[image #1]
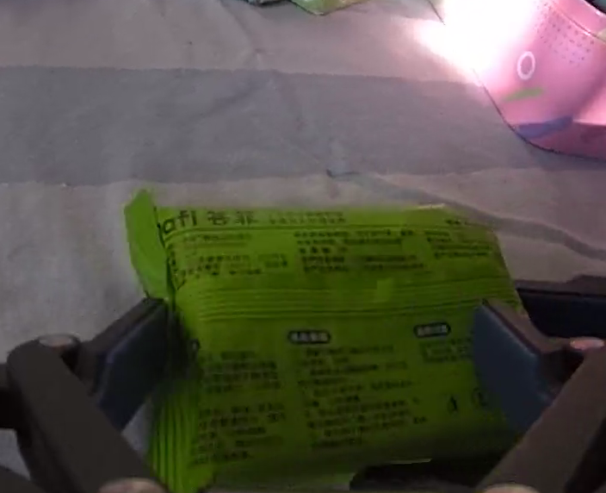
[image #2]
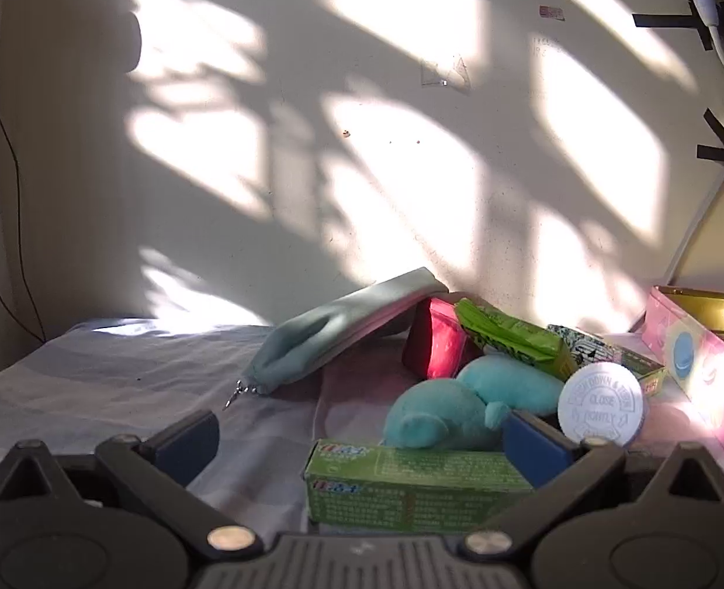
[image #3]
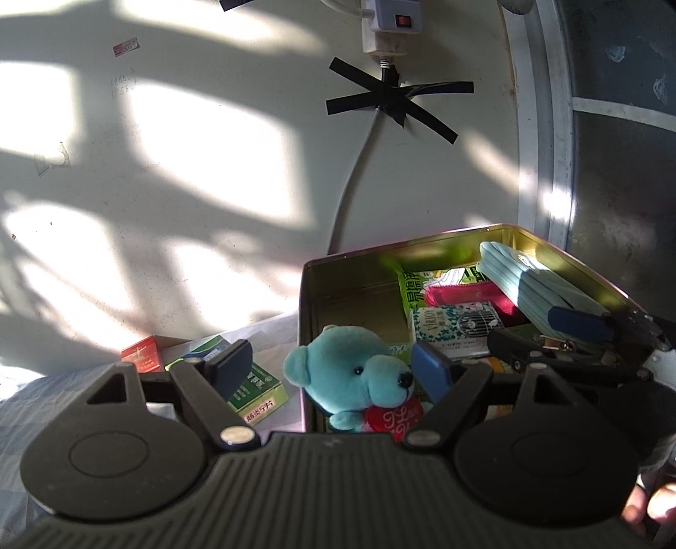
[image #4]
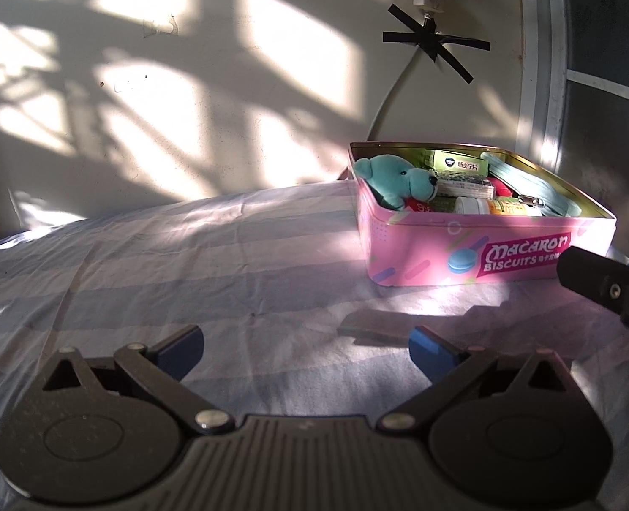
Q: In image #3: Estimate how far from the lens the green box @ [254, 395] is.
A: Somewhere near 0.256 meters.
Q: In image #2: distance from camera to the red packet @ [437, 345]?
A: Its depth is about 0.370 meters.
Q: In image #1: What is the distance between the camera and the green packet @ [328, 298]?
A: I'd say 0.151 meters.
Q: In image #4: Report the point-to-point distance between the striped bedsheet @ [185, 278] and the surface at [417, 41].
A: roughly 0.505 meters
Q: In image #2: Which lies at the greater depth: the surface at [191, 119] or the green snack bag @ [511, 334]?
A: the surface at [191, 119]
